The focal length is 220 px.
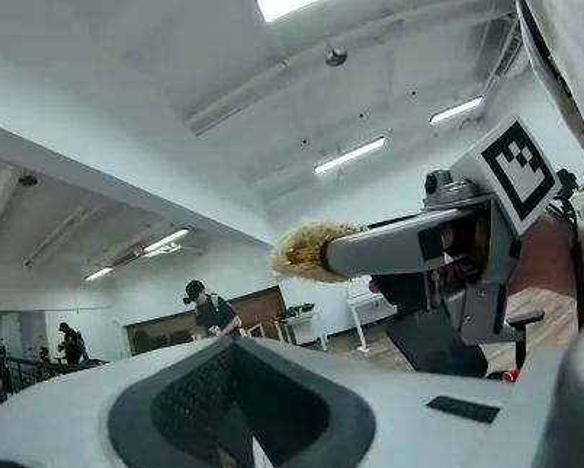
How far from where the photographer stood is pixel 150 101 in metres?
1.602

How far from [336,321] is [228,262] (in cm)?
273.2

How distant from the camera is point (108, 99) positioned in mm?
1055

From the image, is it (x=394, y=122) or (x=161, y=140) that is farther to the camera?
(x=394, y=122)

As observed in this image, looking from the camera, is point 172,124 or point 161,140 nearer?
point 161,140

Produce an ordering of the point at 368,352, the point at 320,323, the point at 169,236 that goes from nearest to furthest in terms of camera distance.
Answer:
the point at 368,352
the point at 169,236
the point at 320,323

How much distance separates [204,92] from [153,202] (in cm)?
162.7

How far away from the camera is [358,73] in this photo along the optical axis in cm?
270.8

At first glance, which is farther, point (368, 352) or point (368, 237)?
point (368, 352)

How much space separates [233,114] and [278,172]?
1.658 metres

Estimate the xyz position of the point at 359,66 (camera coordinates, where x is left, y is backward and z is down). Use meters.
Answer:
(-1.024, -2.596, -2.211)

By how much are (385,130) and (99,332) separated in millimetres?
8400

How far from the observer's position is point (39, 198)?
197.9 centimetres

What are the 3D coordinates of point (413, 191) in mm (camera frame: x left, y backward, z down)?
(-2598, -4605, -878)

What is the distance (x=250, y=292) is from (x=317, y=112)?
3.860m

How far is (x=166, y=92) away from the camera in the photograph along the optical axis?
1.907 m

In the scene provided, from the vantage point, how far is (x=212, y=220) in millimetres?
2105

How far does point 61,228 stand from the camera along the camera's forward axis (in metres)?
2.732

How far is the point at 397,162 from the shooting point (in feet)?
15.473

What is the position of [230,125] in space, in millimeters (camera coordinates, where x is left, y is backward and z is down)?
(779, -2707, -1480)

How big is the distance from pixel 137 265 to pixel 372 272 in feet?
21.584

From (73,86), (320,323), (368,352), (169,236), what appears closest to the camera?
(73,86)

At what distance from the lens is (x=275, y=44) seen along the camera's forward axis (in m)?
1.918
